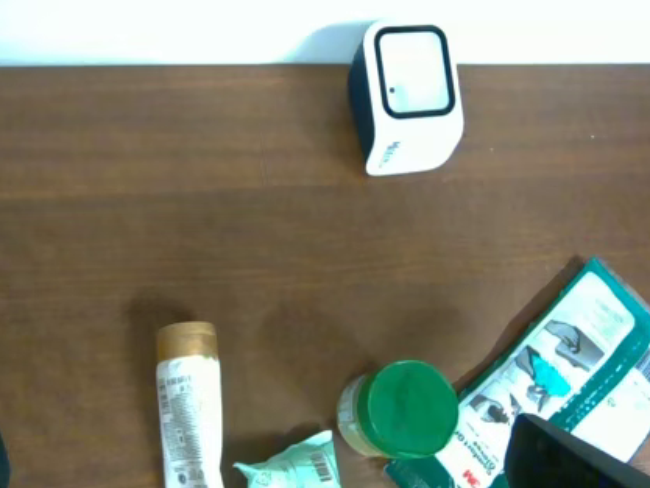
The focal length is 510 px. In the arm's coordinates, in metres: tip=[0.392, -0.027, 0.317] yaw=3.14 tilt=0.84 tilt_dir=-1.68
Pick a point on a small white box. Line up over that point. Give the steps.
Small white box: pixel (406, 102)
Spot straight below the gripper: (211, 464)
Offset right in the picture ≈ 0.163 m
Offset up in the picture ≈ 0.309 m
Picture right, in the arm's axes = (cos(yaw), sin(yaw)) = (cos(3.14), sin(3.14)) = (-1.000, 0.002)
Picture up, in the arm's axes = (-sin(yaw), cos(yaw)) = (-0.002, -1.000)
Move = offset right * picture right + offset up * picture up = 0.163 * (-1.000, 0.002) + 0.309 * (-0.002, -1.000) = (-0.164, -0.309) m
Target = tip + move = (0.392, -0.027) + (-0.164, -0.309) = (0.228, -0.336) m
Length of the move = sqrt((-0.164)^2 + (-0.309)^2) = 0.350 m
Lined up before moving (within 0.02 m)? 0.350 >= 0.02, so no
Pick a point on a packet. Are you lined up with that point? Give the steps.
Packet: pixel (295, 485)
Spot straight below the gripper: (211, 464)
Offset right in the picture ≈ 0.062 m
Offset up in the picture ≈ -0.014 m
Picture right, in the arm's axes = (cos(yaw), sin(yaw)) = (cos(3.14), sin(3.14)) = (-1.000, 0.002)
Picture up, in the arm's axes = (-sin(yaw), cos(yaw)) = (-0.002, -1.000)
Move = offset right * picture right + offset up * picture up = 0.062 * (-1.000, 0.002) + (-0.014) * (-0.002, -1.000) = (-0.062, 0.014) m
Target = tip + move = (0.392, -0.027) + (-0.062, 0.014) = (0.330, -0.013) m
Length of the move = sqrt((-0.062)^2 + 0.014^2) = 0.064 m
Lined up (within 0.02 m)? 0.064 >= 0.02, so no
